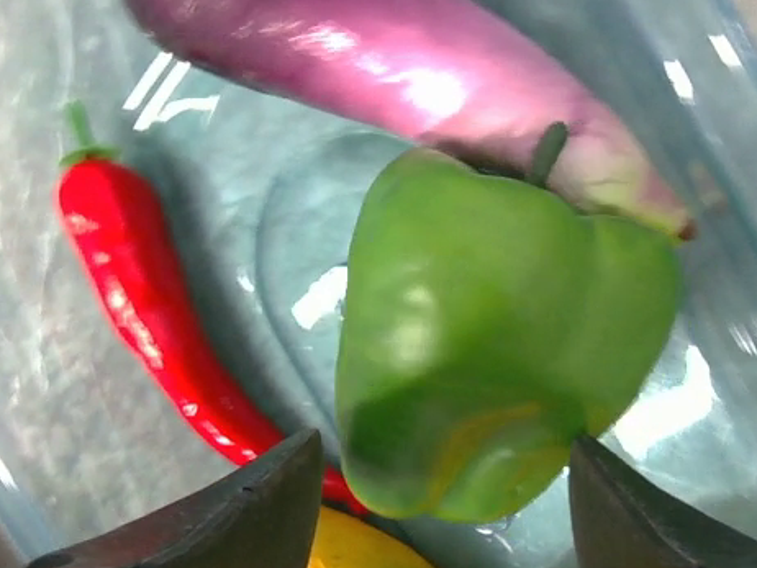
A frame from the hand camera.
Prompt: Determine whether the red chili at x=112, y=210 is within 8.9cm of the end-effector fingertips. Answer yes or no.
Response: No

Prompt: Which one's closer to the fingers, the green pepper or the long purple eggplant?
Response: It would be the green pepper.

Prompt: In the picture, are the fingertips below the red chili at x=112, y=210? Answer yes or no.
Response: Yes.

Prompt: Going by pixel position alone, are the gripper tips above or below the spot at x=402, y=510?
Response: The gripper tips appear above the spot at x=402, y=510 in the image.

